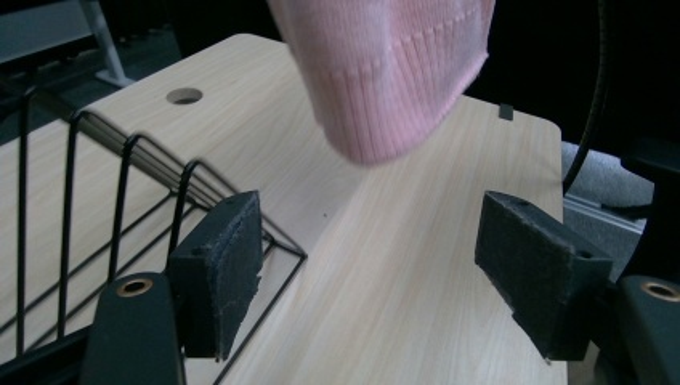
**Which is closest to the camera between the spot at (225, 48) and the spot at (334, 166)?**
spot at (334, 166)

**In three-dimensional space, how far apart are the spot at (334, 166) and the spot at (39, 193)? Report lengths in inches. Leave out the unit.**
12.1

**What depth does the camera see the spot at (117, 297) at? Report lengths in inches. Leave out the unit.**
2.4

**Estimate the camera's range to the spot at (602, 279). Report lengths in inches. Leave out the unit.**
2.6

**Along the viewing direction, how far away is the spot at (603, 180)? Report lengths in inches. Leave out the unit.**
59.9

**I'd like the distance from the camera to the spot at (93, 149). Report lengths in inches. Leave out the unit.**
15.8

